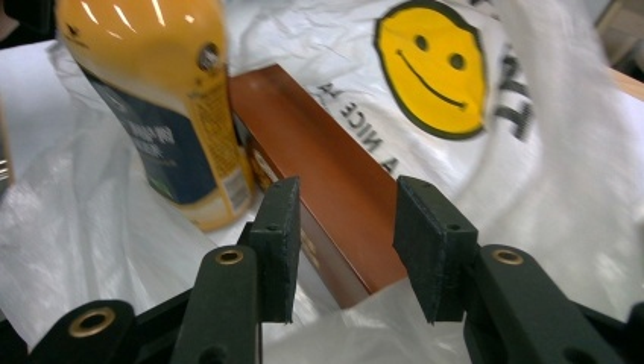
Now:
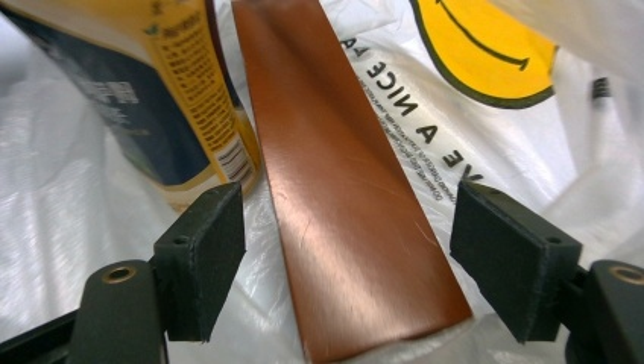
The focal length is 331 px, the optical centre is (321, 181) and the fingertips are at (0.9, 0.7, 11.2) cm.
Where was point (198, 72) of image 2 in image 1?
[218, 121]
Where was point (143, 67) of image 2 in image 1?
[181, 118]
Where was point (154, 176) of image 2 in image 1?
[171, 197]
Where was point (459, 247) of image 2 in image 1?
[398, 239]
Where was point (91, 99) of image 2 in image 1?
[137, 139]
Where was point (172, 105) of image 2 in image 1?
[196, 144]
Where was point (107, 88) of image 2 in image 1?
[153, 132]
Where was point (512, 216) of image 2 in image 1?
[429, 206]
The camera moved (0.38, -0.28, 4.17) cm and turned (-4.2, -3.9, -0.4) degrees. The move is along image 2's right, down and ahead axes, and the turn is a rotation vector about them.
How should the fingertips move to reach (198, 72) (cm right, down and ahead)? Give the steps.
In image 1: (218, 121)
Lens distortion: small
Corrected for the turn = (218, 121) rotated by (4.2, 3.9, 0.4) degrees = (241, 96)
Disparity in x = 241 - 198 = 43 px
Pixels from centre = 241 - 321 = -80 px
Depth = (focal length * move right - pixels from centre * move ahead) / disparity = (331 * 0.38 - (-80) * 4.17) / 43 = (125.78 - (-333.6)) / 43 = 459.38 / 43 = 10.7 cm
Right of the camera = (x - centre x) * depth / focal length = (198 - 321) * 10.7 / 331 = -4.0 cm
Down from the camera = (y - centre y) * depth / focal length = (72 - 181) * 10.7 / 331 = -3.5 cm
From the fingertips = (right, down, depth) - fingertips = (-4.0, -3.5, 10.7) - (0.9, 0.7, 11.2) = (-4.9, -4.2, -0.5) cm
If I closed now, would that point be between the fingertips? no
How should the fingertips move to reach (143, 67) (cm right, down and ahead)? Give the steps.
In image 1: (181, 118)
Lens distortion: small
Corrected for the turn = (181, 118) rotated by (4.2, 3.9, 0.4) degrees = (205, 94)
Disparity in x = 205 - 143 = 62 px
Pixels from centre = 205 - 321 = -116 px
Depth = (focal length * move right - pixels from centre * move ahead) / disparity = (331 * 0.38 - (-116) * 4.17) / 62 = (125.78 - (-483.72)) / 62 = 609.5 / 62 = 9.8 cm
Right of the camera = (x - centre x) * depth / focal length = (143 - 321) * 9.8 / 331 = -5.3 cm
Down from the camera = (y - centre y) * depth / focal length = (67 - 181) * 9.8 / 331 = -3.4 cm
From the fingertips = (right, down, depth) - fingertips = (-5.3, -3.4, 9.8) - (0.9, 0.7, 11.2) = (-6.2, -4.1, -1.4) cm
If I closed now, would that point be between the fingertips? no
